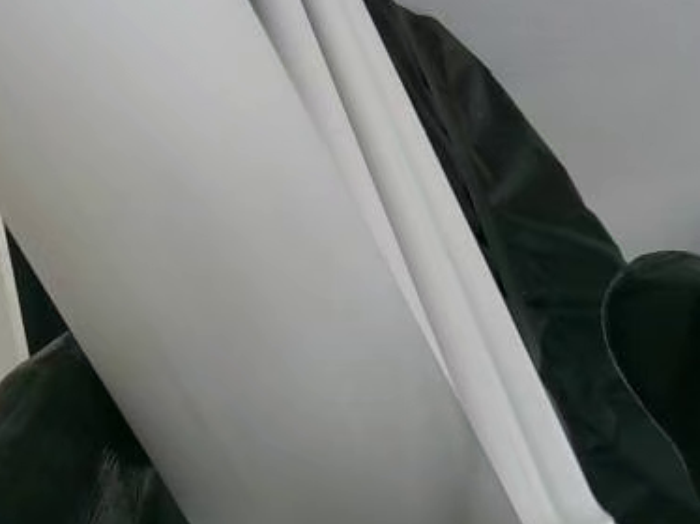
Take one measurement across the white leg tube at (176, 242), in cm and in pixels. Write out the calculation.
Physical size ≈ 3.0 cm
Opposite edges: (64, 311), (325, 151)
Apparent size = √((325 - 64)² + (311 - 151)²) = 306 px
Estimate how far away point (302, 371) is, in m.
0.07
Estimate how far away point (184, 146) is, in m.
0.07
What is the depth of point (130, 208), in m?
0.07
